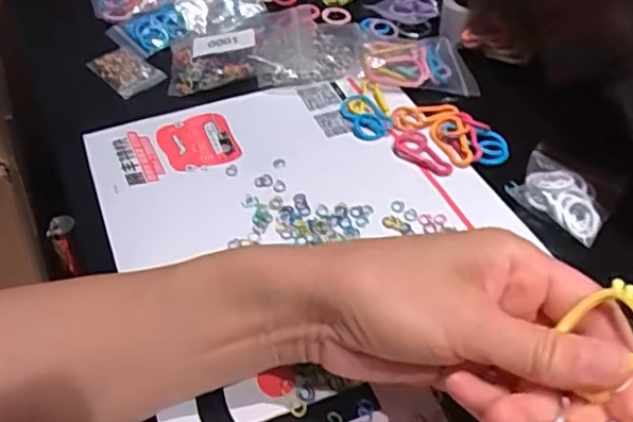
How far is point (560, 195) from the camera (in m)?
0.39
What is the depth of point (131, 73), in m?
0.50
